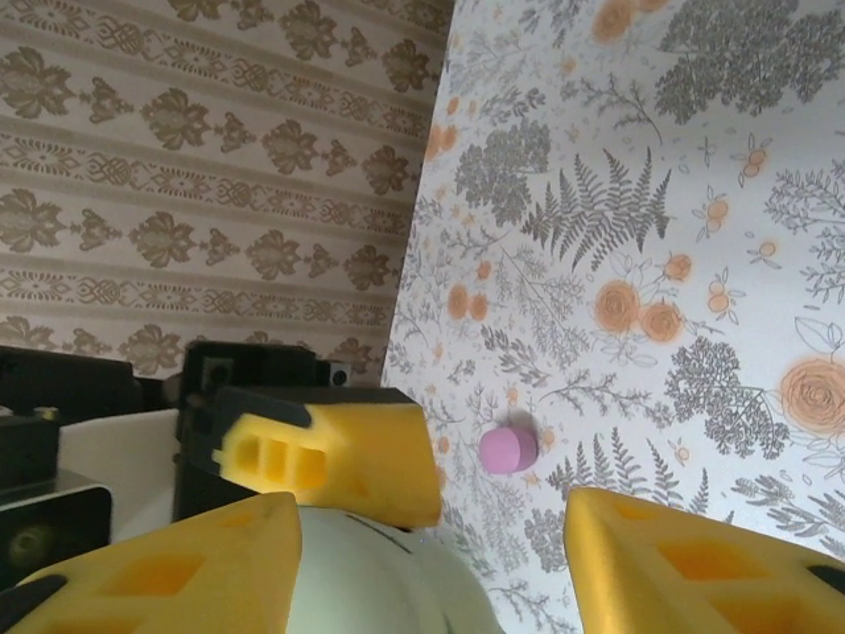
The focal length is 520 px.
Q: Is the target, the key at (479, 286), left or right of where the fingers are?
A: There isn't a key in this view.
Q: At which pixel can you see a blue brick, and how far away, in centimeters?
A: The camera can't see the blue brick from here.
Q: From where this photo was taken, how far away is the pink lozenge, in centimeters?
A: 45.7 cm
